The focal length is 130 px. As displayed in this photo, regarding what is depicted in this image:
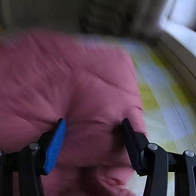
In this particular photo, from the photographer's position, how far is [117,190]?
0.275ft

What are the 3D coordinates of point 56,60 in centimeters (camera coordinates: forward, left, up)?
(15.9, 5.5, 4.9)

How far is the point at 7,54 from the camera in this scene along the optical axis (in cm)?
15.2

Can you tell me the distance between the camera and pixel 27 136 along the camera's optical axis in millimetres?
98

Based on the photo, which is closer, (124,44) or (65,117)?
(65,117)

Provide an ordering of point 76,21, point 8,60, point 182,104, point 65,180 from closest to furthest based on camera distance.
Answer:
point 65,180 → point 8,60 → point 182,104 → point 76,21

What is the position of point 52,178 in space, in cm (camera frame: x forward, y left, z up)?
(8.7, 3.7, -6.7)

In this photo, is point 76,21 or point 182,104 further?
point 76,21

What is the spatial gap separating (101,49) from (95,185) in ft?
0.570

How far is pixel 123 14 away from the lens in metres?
0.439

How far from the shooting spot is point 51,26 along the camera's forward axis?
62.8cm

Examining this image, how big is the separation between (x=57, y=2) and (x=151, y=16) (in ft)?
2.327

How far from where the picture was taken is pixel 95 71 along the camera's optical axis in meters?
0.156

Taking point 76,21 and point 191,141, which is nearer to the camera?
point 191,141

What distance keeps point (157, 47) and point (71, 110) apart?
32.7cm

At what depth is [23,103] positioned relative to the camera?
0.115 meters

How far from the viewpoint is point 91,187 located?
9.0 centimetres

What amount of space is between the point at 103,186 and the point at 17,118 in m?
0.098

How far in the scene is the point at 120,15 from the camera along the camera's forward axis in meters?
0.459

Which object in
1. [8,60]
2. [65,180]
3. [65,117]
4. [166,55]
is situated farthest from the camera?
[166,55]

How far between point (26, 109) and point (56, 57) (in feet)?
0.272

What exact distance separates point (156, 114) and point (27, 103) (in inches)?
6.84

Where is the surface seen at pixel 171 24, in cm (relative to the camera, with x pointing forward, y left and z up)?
(36.3, -27.2, 26.2)
